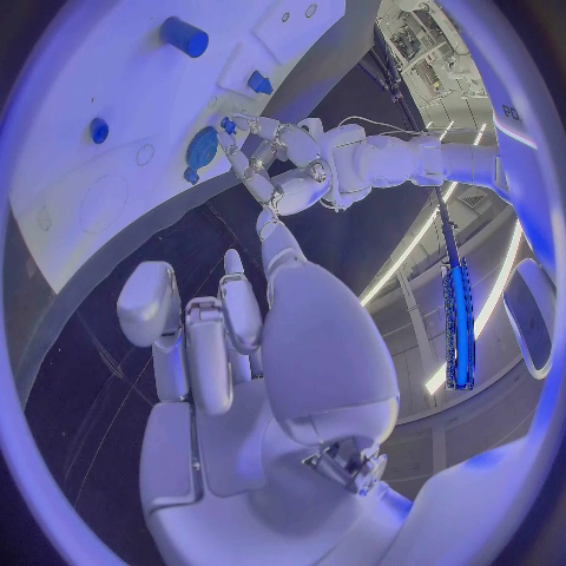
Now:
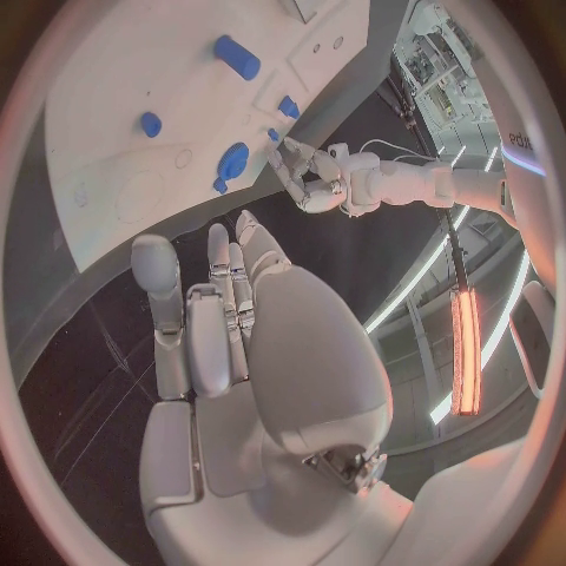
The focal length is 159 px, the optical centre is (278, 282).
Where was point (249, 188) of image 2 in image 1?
[225, 173]
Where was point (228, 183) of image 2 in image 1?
[199, 172]
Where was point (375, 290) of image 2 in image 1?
[365, 266]
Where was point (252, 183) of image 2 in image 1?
[229, 168]
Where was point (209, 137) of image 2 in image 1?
[170, 127]
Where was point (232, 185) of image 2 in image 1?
[205, 173]
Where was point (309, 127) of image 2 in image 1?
[286, 104]
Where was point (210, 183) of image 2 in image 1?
[180, 174]
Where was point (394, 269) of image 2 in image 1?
[383, 244]
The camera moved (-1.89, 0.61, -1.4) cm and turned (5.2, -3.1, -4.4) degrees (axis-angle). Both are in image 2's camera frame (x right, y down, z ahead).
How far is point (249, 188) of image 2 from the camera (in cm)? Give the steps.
Same point in image 1: (225, 173)
Lens distortion: too large to triangulate
Estimated depth ≈ 40.7 cm
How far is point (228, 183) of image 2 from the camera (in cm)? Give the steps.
Same point in image 1: (199, 172)
Lens distortion: too large to triangulate
Estimated depth ≈ 29.1 cm
